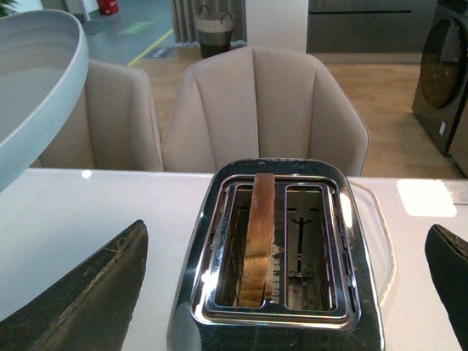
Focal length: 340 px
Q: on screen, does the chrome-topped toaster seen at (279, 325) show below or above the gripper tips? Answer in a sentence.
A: The chrome-topped toaster seen at (279, 325) appears below the gripper tips in the picture.
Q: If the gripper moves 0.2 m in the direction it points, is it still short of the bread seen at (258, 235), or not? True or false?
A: False.
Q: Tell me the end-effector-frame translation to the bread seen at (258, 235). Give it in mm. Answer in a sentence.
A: The gripper should go 8 mm left, 105 mm down and 112 mm forward.
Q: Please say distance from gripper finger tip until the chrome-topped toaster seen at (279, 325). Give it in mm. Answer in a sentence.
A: The gap between the jaw tips and the chrome-topped toaster seen at (279, 325) is about 157 mm.
